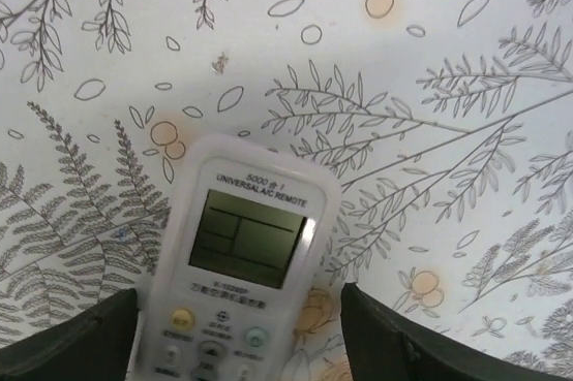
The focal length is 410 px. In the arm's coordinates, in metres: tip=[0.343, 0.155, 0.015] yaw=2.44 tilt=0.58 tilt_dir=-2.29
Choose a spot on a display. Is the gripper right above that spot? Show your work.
Display: pixel (247, 239)
Spot straight below the gripper: (238, 298)
Gap right in the image ≈ 0.003 m
Gap up in the image ≈ 0.027 m
Image right, in the arm's axes = (cos(yaw), sin(yaw)) = (cos(2.44), sin(2.44)) = (-0.764, 0.645)
Image up, in the arm's axes = (-sin(yaw), cos(yaw)) = (-0.645, -0.764)
Move = gap right × image right + gap up × image up = 0.003 × (-0.764, 0.645) + 0.027 × (-0.645, -0.764) = (-0.020, -0.019) m
New position = tip + move = (0.343, 0.155) + (-0.020, -0.019) = (0.323, 0.136) m
Distance to move = √((-0.020)² + (-0.019)²) = 0.028 m
Lined up (within 0.02 m)? 0.028 ≥ 0.02, so no
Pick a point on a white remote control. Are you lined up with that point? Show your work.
White remote control: pixel (254, 210)
Spot straight below the gripper: (238, 298)
Gap right in the image ≈ 0.005 m
Gap up in the image ≈ 0.037 m
Image right, in the arm's axes = (cos(yaw), sin(yaw)) = (cos(2.44), sin(2.44)) = (-0.764, 0.645)
Image up, in the arm's axes = (-sin(yaw), cos(yaw)) = (-0.645, -0.764)
Move = gap right × image right + gap up × image up = 0.005 × (-0.764, 0.645) + 0.037 × (-0.645, -0.764) = (-0.028, -0.025) m
New position = tip + move = (0.343, 0.155) + (-0.028, -0.025) = (0.315, 0.130) m
Distance to move = √((-0.028)² + (-0.025)²) = 0.038 m
Lined up (within 0.02 m)? 0.038 ≥ 0.02, so no
